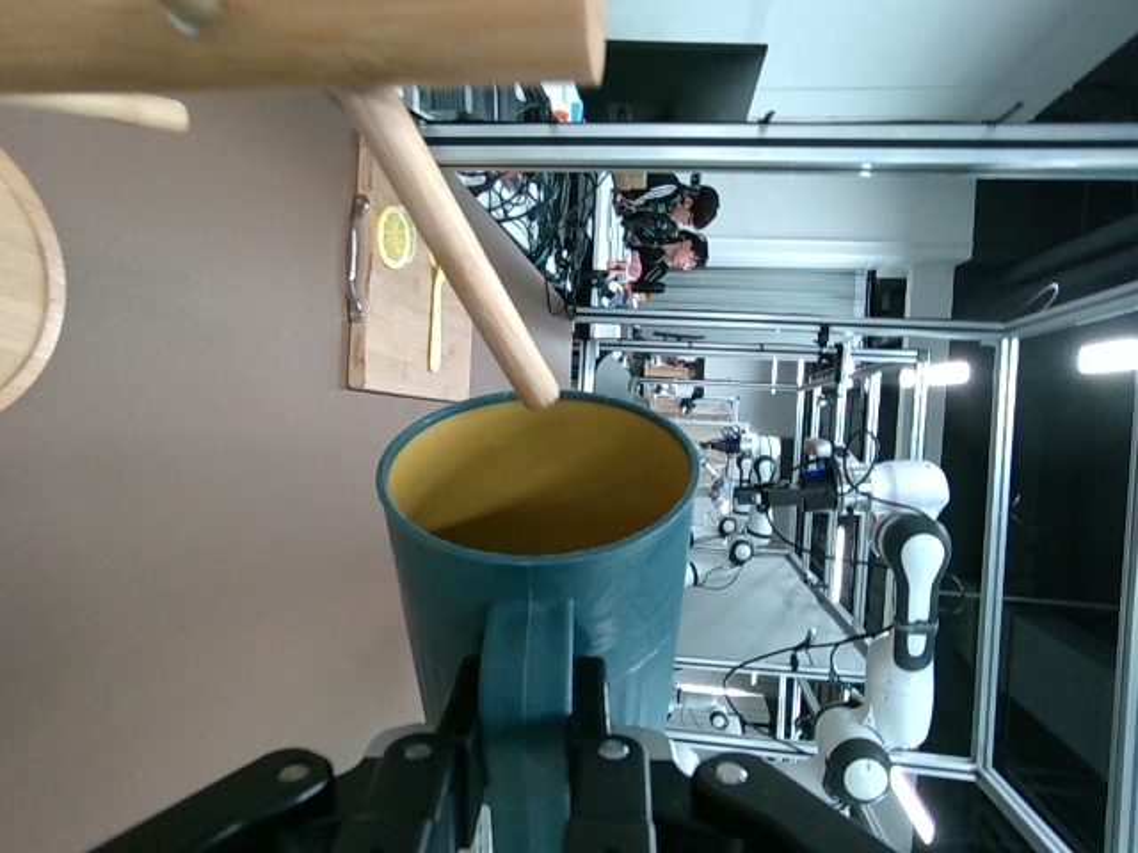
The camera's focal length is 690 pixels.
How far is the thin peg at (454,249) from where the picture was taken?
13.9 cm

